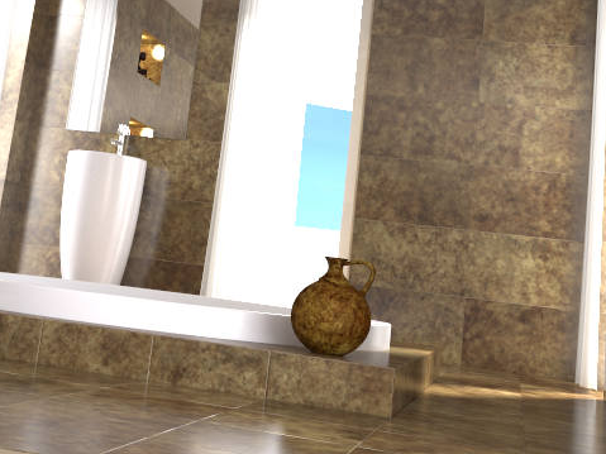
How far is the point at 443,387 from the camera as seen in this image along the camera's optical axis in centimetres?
434

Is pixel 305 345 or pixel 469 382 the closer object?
pixel 305 345

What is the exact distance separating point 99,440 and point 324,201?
2032cm

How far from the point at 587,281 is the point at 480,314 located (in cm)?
102

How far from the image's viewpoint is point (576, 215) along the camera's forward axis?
608 cm

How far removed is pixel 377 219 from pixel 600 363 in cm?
135

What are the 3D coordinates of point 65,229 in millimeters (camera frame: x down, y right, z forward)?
(14, -1337, 6197)

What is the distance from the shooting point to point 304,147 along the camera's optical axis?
2210 cm

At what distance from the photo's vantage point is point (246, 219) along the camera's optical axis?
6397 mm

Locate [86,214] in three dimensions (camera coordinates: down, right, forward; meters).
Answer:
(-0.07, -1.20, 6.12)

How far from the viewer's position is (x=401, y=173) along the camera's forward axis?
6265mm

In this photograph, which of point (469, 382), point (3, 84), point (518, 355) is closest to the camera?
point (469, 382)

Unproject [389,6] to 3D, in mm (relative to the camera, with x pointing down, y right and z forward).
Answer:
(-1281, 510, 6344)

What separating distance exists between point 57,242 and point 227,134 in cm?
121

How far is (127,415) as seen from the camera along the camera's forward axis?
235cm

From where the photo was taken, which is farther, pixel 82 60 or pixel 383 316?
pixel 82 60

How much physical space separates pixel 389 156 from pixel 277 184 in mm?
656

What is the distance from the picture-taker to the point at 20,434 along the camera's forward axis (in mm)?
1922

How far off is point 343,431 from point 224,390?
1.98 ft

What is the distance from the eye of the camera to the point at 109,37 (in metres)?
6.64

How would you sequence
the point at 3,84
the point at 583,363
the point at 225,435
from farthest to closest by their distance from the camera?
the point at 3,84
the point at 583,363
the point at 225,435

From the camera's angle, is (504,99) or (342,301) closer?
(342,301)

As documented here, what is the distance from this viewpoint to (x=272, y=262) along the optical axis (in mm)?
6319
